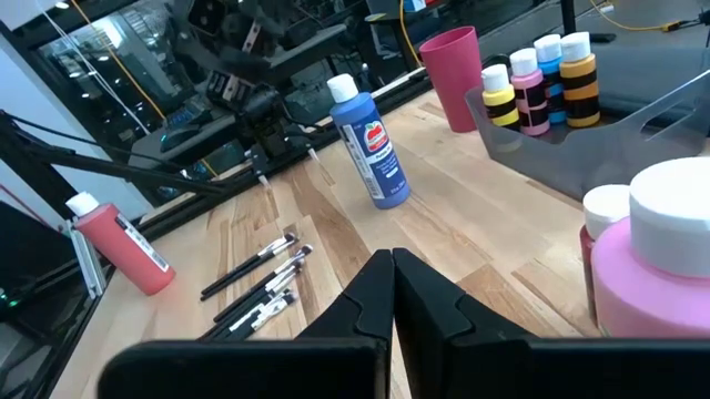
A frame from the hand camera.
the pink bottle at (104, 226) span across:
5.0 centimetres
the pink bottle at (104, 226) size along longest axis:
16.5 centimetres
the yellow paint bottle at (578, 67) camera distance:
37.5 centimetres
